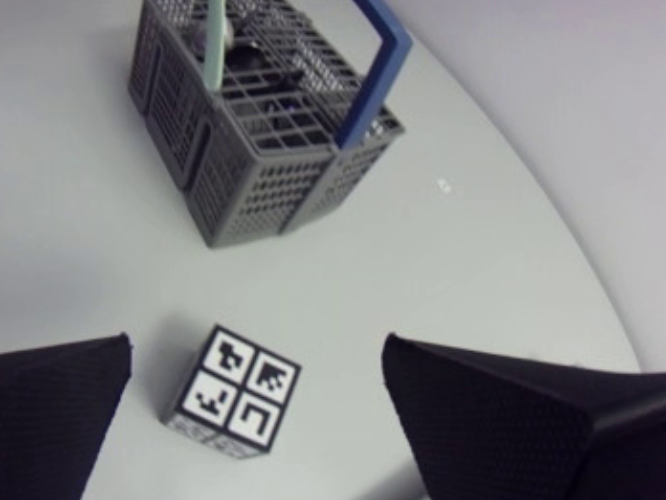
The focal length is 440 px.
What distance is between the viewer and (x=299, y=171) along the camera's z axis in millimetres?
293

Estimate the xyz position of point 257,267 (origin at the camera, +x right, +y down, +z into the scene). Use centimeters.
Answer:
(-6.2, 1.4, 35.4)

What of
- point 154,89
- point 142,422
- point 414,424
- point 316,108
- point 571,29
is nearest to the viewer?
point 414,424

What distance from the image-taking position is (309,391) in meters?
0.319

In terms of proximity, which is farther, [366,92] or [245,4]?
[245,4]

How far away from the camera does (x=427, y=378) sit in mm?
87

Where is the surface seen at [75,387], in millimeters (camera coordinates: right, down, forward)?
(-46, 26, 66)

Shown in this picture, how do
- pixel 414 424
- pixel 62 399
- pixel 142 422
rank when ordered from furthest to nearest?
pixel 142 422 > pixel 414 424 > pixel 62 399

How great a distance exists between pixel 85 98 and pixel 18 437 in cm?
40.5

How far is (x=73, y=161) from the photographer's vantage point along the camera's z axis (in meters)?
0.319

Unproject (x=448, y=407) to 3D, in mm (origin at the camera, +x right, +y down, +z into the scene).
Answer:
(23, 30, 79)

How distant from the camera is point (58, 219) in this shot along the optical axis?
289 mm

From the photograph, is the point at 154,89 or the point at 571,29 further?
the point at 571,29

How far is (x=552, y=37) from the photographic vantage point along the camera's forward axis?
1.979ft

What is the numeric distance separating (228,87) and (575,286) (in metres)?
0.566

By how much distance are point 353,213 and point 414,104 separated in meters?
0.278

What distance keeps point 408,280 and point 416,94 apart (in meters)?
0.351

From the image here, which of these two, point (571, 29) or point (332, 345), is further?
point (571, 29)

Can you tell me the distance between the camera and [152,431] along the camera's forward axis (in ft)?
0.821

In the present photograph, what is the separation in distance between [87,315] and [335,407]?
198 millimetres

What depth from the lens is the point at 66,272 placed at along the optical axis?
273 mm

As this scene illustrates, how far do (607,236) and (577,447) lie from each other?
0.737 meters

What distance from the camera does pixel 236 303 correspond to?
0.329 m
